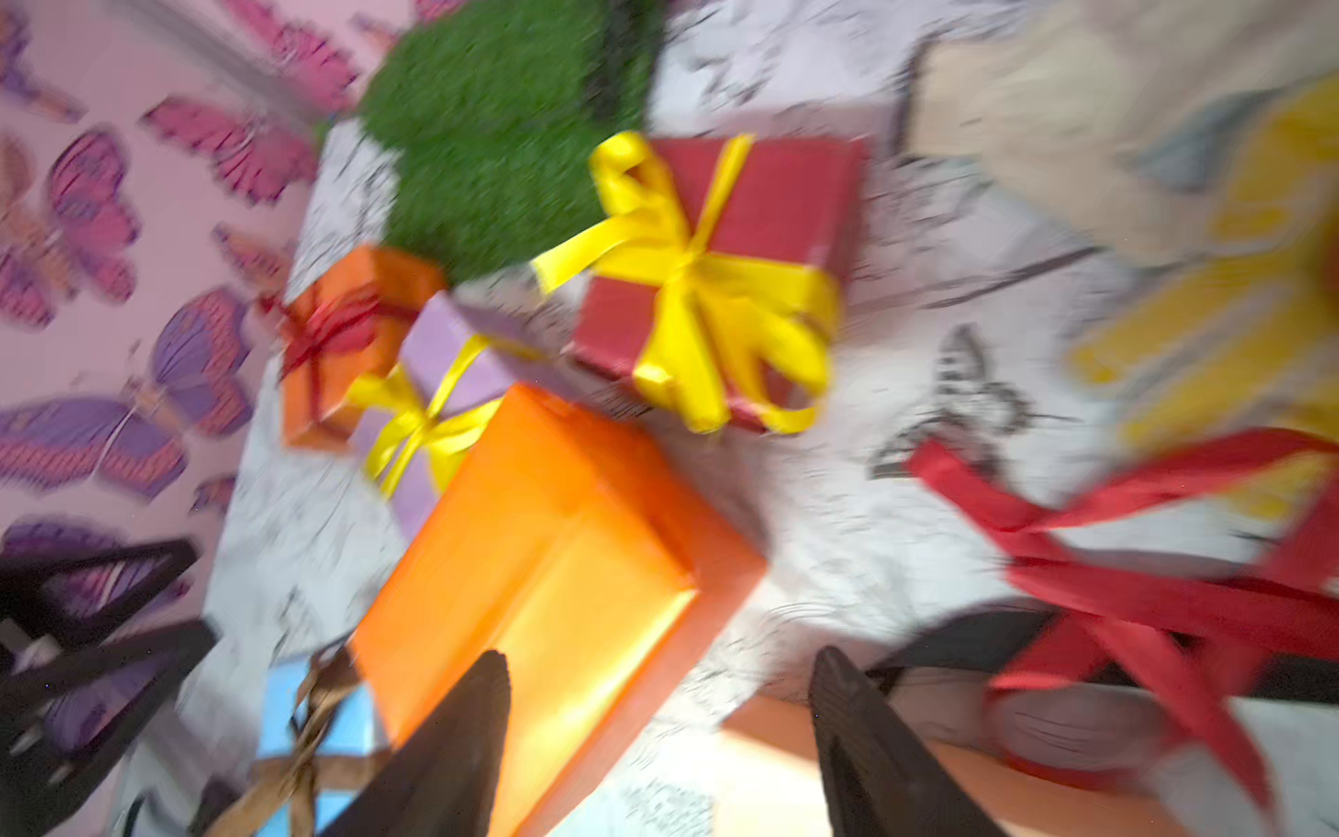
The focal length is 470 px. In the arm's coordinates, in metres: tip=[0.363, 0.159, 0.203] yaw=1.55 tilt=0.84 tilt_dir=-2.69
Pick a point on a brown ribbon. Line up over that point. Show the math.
Brown ribbon: pixel (290, 777)
Where the gripper would land: (819, 593)
Offset right in the image ~ -0.325 m
Offset up in the image ~ -0.114 m
Image right, in the arm's axes = (cos(yaw), sin(yaw)) = (cos(1.55), sin(1.55)) = (0.021, 1.000)
Image up, in the arm's axes = (-sin(yaw), cos(yaw)) = (-1.000, 0.021)
Move = offset right * image right + offset up * image up = -0.325 * (0.021, 1.000) + (-0.114) * (-1.000, 0.021) = (0.107, -0.327) m
Goal = tip + move = (0.363, 0.159) + (0.107, -0.327) = (0.470, -0.168) m
Length of the move = sqrt(0.107**2 + (-0.327)**2) = 0.344 m
Lined up already (within 0.02 m)? 0.344 >= 0.02, so no
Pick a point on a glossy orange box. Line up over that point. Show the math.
Glossy orange box: pixel (351, 315)
Where the gripper would land: (819, 593)
Offset right in the image ~ -0.324 m
Offset up in the image ~ 0.185 m
Image right, in the arm's axes = (cos(yaw), sin(yaw)) = (cos(1.55), sin(1.55)) = (0.021, 1.000)
Image up, in the arm's axes = (-sin(yaw), cos(yaw)) = (-1.000, 0.021)
Move = offset right * image right + offset up * image up = -0.324 * (0.021, 1.000) + 0.185 * (-1.000, 0.021) = (-0.192, -0.320) m
Goal = tip + move = (0.363, 0.159) + (-0.192, -0.320) = (0.171, -0.161) m
Length of the move = sqrt((-0.192)**2 + (-0.320)**2) = 0.373 m
Lined up already (within 0.02 m)? 0.373 >= 0.02, so no
